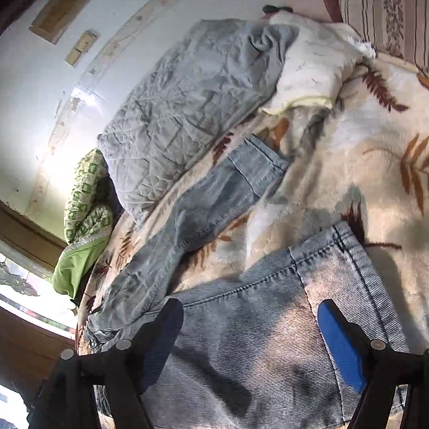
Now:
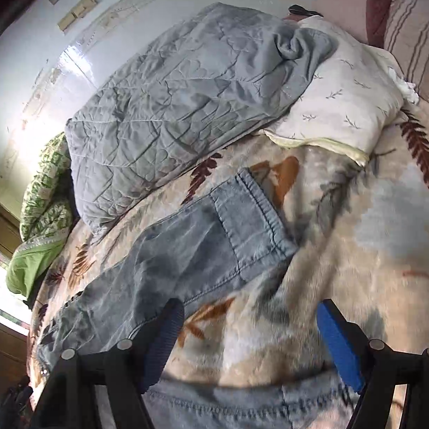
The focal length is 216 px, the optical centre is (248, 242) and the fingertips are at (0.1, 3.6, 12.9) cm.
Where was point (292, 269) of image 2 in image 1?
[287, 175]
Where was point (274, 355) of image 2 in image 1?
[280, 226]
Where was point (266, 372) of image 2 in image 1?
[275, 239]
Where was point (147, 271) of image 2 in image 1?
[186, 211]
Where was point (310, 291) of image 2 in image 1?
[301, 184]
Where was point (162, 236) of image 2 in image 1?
[196, 192]
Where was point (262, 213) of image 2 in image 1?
[266, 156]
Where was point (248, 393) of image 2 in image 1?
[264, 261]
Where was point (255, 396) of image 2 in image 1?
[269, 261]
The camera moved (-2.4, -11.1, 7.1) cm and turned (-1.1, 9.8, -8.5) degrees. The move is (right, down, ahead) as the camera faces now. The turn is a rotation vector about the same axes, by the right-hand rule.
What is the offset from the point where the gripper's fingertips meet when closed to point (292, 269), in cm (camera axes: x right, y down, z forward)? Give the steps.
In image 1: (287, 175)
Lens distortion: small
Without the rotation = (287, 175) rotated by (1.1, -9.8, 8.5) degrees = (259, 176)
Parallax in y = 176 - 269 = -93 px
Pixels from centre = 176 - 242 = -66 px
Depth = (focal length · move down - pixels from centre · move ahead) / parallax = (216 · (-11.1) - (-66) · 7.1) / (-93) = (-2397.6 - (-468.6)) / (-93) = -1929 / (-93) = 20.7 cm
Right of the camera = (x - centre x) · depth / focal length = (292 - 248) · 20.7 / 216 = 4.2 cm
Down from the camera = (y - centre y) · depth / focal length = (269 - 242) · 20.7 / 216 = 2.6 cm
Offset = (right, down, depth) - fingertips = (4.2, 2.6, 20.7) - (0.1, 3.6, 12.9) = (4.1, -1.0, 7.8) cm
Would closing now pinch that exact spot? no
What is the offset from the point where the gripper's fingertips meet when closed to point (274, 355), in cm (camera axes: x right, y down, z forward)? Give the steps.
In image 1: (280, 226)
Lens distortion: too large to triangulate
Depth ≈ 15.7 cm
Right of the camera ≈ 2.1 cm
Down from the camera ≈ 9.2 cm
Offset = (right, down, depth) - fingertips = (2.1, 9.2, 15.7) - (0.1, 3.6, 12.9) = (2.0, 5.6, 2.8) cm
Would closing now pinch that exact spot? no
